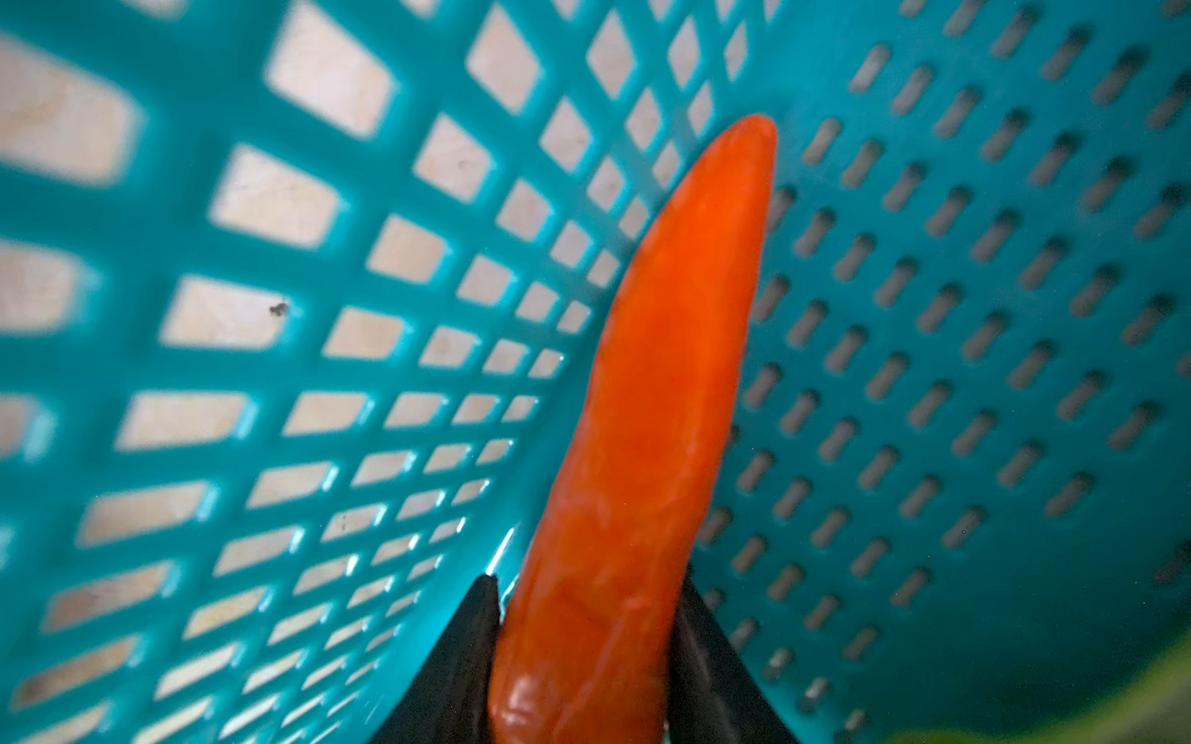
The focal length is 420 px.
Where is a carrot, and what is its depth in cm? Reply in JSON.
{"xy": [585, 637], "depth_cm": 6.9}
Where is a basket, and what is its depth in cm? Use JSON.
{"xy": [982, 502], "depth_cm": 8.1}
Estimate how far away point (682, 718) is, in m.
0.07
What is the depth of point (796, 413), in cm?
9.0
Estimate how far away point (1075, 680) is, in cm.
7.8
